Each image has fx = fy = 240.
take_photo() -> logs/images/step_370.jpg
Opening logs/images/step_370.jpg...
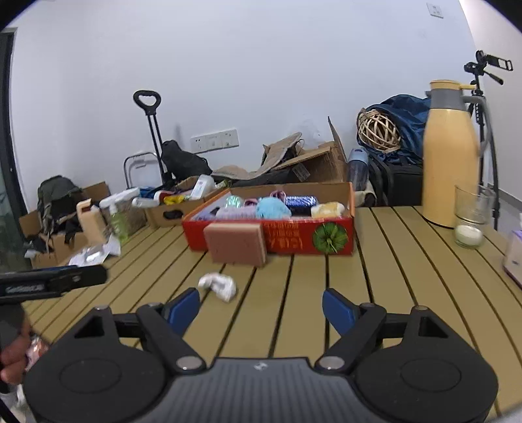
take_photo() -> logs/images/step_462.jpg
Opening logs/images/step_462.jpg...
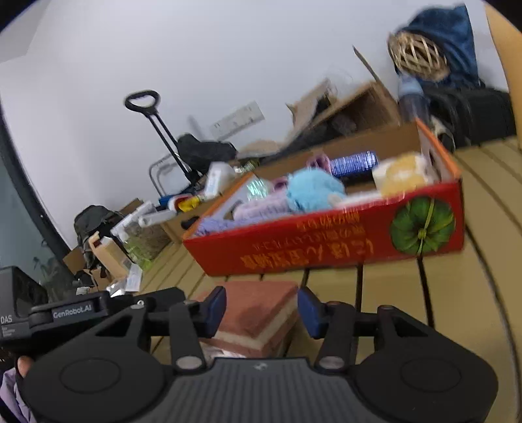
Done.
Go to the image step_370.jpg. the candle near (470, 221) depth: 305 mm.
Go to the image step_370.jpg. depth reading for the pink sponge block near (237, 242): 389 mm.
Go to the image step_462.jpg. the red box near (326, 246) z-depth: 214 mm.
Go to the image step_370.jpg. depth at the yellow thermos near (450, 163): 343 mm.
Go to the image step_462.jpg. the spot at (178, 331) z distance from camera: 75 mm.
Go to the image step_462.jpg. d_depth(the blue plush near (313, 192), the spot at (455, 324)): 163 mm.
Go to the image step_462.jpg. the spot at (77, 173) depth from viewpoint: 1423 mm.
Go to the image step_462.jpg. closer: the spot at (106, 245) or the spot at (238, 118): The spot at (106, 245).
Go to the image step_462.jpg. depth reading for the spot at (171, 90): 927 mm.
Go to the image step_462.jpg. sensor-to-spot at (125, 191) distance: 1379 mm.
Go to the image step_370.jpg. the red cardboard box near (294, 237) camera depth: 392 mm.
